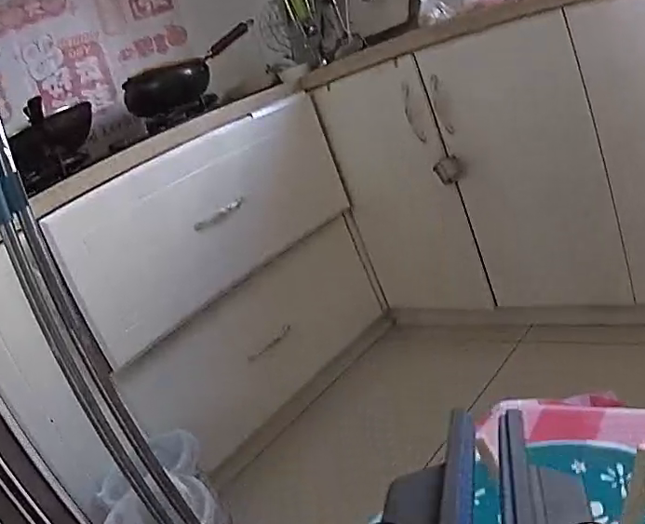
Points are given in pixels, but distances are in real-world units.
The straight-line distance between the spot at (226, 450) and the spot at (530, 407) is 0.97 m.
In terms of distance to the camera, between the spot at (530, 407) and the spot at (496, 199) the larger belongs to the spot at (496, 199).
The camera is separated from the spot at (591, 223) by 1.10 m.
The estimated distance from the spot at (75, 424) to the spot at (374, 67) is 1.02 m.
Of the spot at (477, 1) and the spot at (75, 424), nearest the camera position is the spot at (75, 424).
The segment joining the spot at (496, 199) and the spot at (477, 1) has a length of 0.49 m.
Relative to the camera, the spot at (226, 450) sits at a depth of 1.27 m.
